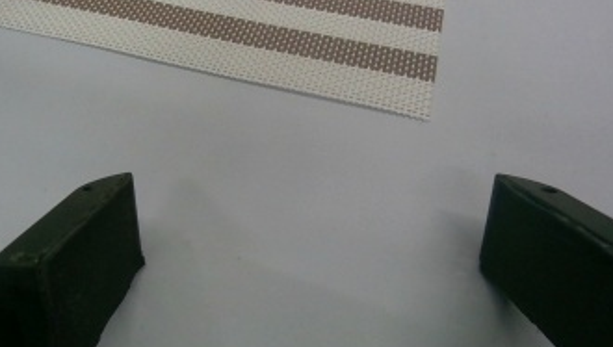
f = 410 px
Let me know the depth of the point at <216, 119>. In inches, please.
4.7 inches
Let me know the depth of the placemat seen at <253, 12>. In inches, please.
5.5 inches
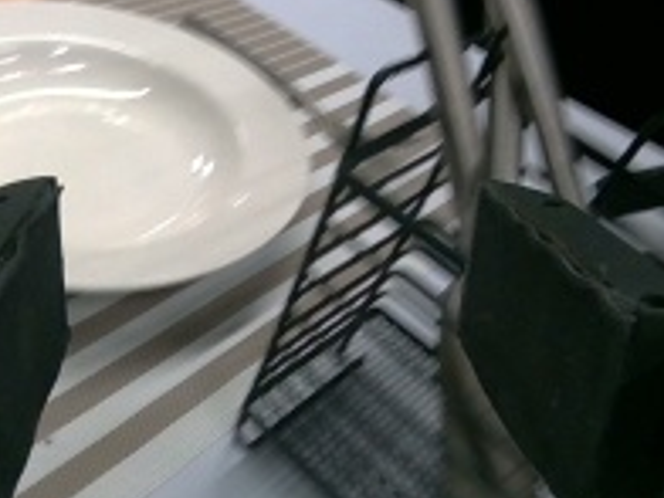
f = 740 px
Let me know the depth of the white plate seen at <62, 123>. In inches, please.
13.8 inches
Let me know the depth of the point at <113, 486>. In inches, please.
9.2 inches
